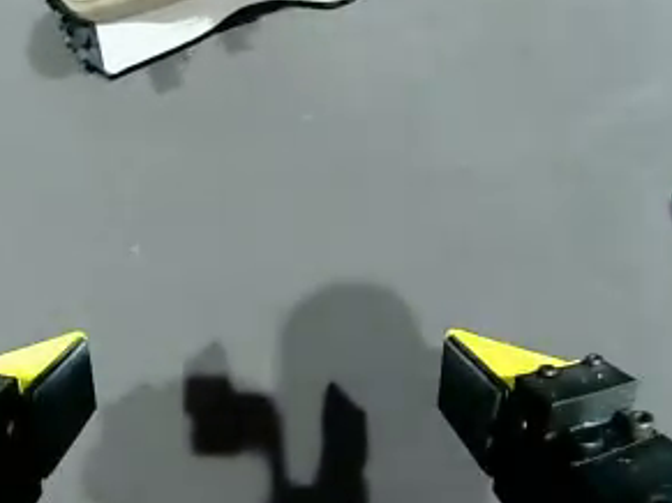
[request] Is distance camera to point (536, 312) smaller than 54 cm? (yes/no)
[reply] Yes.
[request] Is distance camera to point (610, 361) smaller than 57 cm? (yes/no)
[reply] Yes.
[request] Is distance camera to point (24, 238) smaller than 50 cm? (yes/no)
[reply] Yes.
